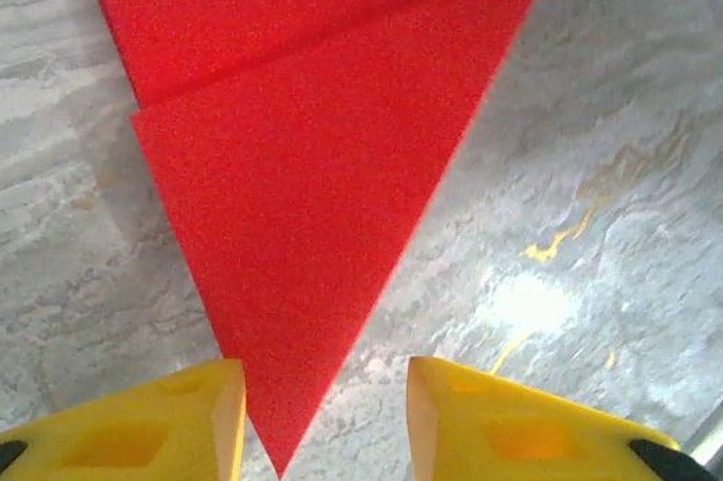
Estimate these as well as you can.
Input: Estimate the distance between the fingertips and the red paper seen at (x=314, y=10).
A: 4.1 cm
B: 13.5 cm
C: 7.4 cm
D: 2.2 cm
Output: C
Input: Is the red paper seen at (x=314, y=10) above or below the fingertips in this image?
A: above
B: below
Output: A
